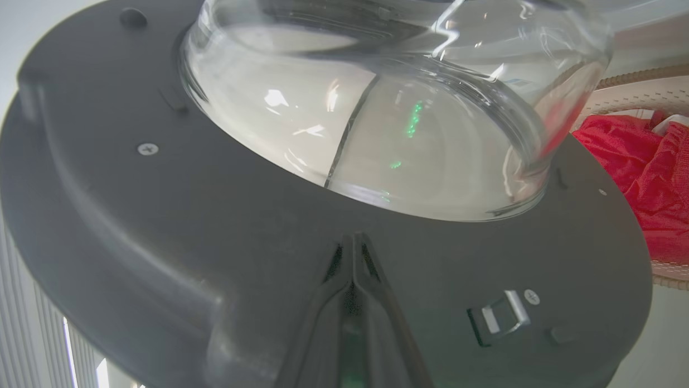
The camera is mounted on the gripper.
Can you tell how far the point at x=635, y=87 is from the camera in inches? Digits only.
12.8
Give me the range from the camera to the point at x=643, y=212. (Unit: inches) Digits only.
12.9
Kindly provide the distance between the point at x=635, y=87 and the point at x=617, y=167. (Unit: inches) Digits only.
3.9
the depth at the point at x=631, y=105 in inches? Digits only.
13.5
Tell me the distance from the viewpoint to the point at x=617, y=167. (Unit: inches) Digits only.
13.5
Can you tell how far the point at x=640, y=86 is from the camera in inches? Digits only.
12.6
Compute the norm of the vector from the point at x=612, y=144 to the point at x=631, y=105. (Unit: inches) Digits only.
2.2
